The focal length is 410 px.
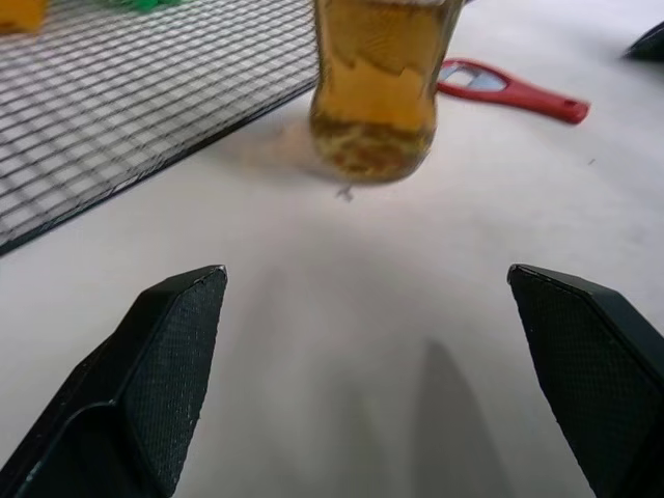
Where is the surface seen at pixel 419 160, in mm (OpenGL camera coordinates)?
(37, 39, -177)

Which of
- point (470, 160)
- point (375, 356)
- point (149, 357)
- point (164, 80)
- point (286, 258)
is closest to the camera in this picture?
point (149, 357)

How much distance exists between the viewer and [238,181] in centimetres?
16.9

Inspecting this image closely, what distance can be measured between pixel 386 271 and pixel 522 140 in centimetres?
11.0

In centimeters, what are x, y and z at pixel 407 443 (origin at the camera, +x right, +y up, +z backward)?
(1.8, -4.7, -9.9)

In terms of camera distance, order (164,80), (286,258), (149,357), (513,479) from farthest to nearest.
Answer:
(164,80) → (286,258) → (513,479) → (149,357)

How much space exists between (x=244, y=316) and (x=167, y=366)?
5.3 centimetres

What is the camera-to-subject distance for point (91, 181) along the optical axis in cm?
16.6

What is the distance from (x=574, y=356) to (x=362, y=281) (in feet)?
0.23

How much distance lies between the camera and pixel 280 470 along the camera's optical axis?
0.307ft

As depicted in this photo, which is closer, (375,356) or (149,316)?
(149,316)

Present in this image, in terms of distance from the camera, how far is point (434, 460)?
97mm

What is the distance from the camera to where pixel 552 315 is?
0.09 meters

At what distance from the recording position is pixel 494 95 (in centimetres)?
22.1

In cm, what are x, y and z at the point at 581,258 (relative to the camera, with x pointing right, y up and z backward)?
(8.8, -0.3, -14.3)

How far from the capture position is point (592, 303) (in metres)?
0.07

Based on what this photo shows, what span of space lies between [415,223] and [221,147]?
0.09 metres

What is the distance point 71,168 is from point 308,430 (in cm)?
14.9

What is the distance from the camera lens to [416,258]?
0.467ft

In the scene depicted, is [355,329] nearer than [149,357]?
No

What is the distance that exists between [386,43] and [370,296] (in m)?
0.08

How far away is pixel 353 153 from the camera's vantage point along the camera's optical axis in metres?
0.17

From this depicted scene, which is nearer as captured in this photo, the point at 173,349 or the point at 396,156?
the point at 173,349
